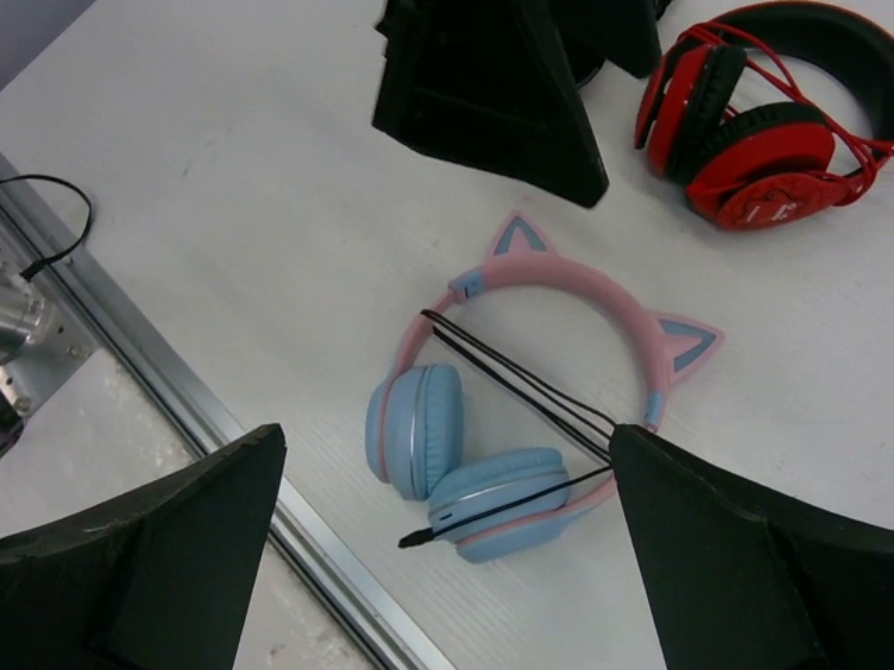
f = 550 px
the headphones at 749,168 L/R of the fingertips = right
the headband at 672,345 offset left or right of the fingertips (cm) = right 15.5
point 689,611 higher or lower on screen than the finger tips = lower
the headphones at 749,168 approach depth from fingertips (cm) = 21.0
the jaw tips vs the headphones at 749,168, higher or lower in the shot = lower
